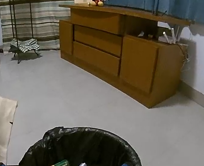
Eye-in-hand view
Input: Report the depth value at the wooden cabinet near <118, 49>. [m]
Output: 1.51 m from the camera.
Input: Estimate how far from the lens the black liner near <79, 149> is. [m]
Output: Around 0.42 m.
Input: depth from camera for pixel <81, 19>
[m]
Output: The camera is 1.72 m from pixel <81, 19>.
